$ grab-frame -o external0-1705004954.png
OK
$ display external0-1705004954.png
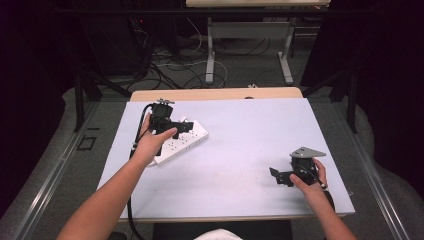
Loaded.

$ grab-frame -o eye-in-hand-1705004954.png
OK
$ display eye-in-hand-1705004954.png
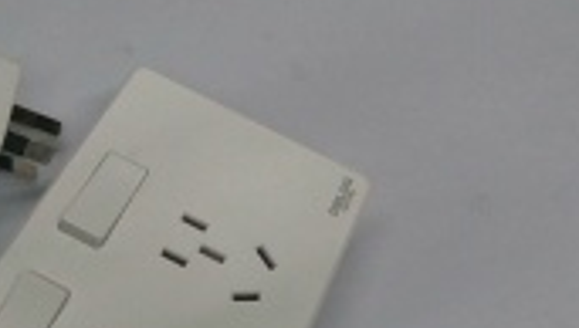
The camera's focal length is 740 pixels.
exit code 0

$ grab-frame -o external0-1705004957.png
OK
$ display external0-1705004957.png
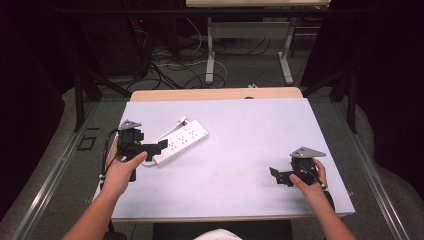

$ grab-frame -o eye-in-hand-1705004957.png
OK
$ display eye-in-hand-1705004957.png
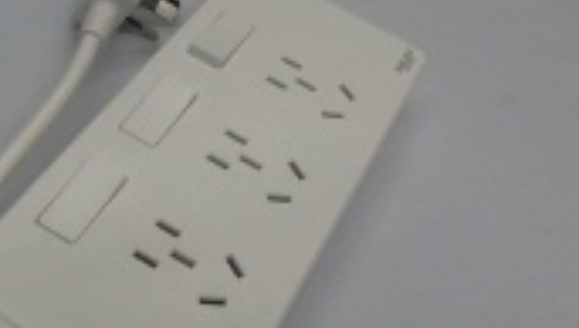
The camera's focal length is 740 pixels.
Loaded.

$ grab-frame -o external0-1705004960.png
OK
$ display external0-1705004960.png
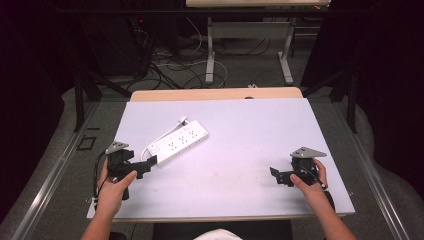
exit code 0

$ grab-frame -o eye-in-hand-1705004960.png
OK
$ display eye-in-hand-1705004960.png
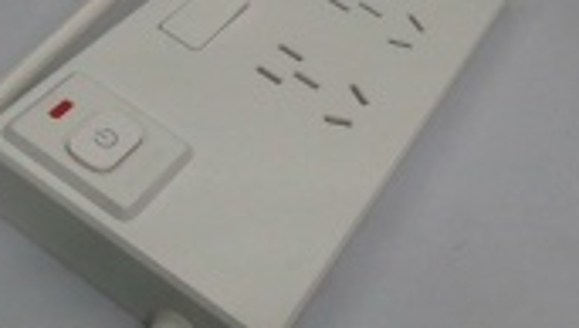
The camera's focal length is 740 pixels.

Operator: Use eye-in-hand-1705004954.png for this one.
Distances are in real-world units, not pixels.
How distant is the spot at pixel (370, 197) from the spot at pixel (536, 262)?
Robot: 6.1 cm.
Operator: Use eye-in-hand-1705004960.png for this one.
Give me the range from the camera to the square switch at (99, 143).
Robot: 17.3 cm.
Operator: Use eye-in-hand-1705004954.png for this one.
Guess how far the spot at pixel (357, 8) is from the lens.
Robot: 30.2 cm.
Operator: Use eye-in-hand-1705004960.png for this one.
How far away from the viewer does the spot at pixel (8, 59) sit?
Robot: 21.4 cm.
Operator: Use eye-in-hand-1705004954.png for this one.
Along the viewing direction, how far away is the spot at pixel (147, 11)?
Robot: 28.0 cm.
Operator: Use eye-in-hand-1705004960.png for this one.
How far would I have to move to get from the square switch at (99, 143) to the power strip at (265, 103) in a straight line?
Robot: 4.9 cm.
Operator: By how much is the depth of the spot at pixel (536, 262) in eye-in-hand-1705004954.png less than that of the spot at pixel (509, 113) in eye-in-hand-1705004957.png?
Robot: 6.4 cm.
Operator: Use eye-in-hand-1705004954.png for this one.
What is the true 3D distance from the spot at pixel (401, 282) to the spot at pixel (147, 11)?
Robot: 13.8 cm.
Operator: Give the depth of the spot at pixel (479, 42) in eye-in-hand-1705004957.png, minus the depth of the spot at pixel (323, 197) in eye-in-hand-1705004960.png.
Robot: 16.1 cm.
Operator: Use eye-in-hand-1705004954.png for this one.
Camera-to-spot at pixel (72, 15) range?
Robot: 27.2 cm.
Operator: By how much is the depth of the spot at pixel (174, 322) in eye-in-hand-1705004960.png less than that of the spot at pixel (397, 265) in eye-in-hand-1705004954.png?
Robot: 8.2 cm.
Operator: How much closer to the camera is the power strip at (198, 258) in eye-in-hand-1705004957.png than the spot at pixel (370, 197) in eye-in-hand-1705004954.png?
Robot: 4.2 cm.
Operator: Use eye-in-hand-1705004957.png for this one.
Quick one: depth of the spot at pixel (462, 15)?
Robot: 35.8 cm.
